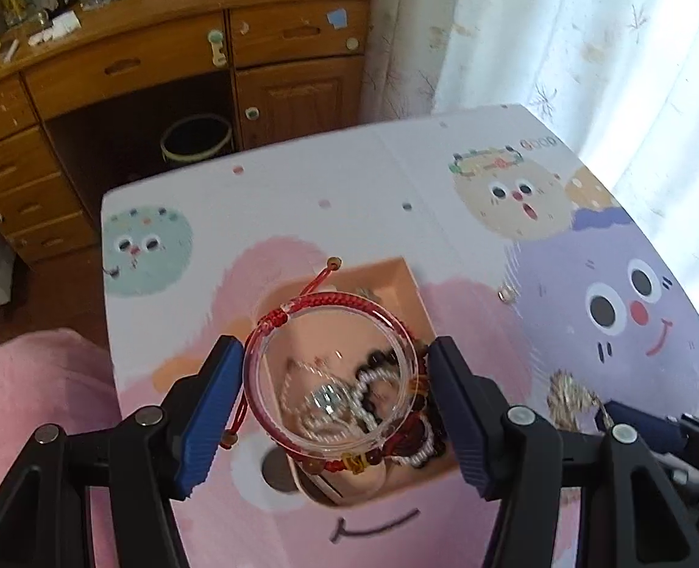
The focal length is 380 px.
depth reading for the wooden desk at (x=153, y=58): 62 cm
the bin at (x=197, y=139) z distance from camera: 107 cm
the spot at pixel (x=121, y=21) depth value: 52 cm
larger camera distance the pink jewelry box at (x=397, y=275) or the cartoon-print cloth at (x=592, y=235): the cartoon-print cloth
the spot at pixel (x=48, y=111) observed depth: 59 cm
the spot at pixel (x=142, y=141) to the spot at pixel (x=391, y=101) depth separation: 19 cm
proximity winner the spot at pixel (x=326, y=199) vs the spot at pixel (x=92, y=170): the spot at pixel (x=326, y=199)
distance camera to the spot at pixel (x=387, y=509): 25 cm
